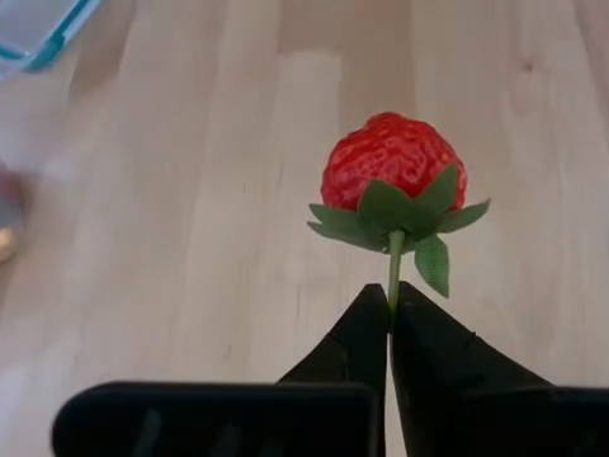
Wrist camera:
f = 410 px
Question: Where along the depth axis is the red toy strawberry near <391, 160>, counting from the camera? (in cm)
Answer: Around 8.4 cm

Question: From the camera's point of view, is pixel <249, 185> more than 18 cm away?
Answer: Yes

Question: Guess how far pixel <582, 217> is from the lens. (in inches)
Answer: Around 7.4 in

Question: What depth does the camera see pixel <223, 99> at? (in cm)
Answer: Around 29.2 cm

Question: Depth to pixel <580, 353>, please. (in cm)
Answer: Around 16.9 cm

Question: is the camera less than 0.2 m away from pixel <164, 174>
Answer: No

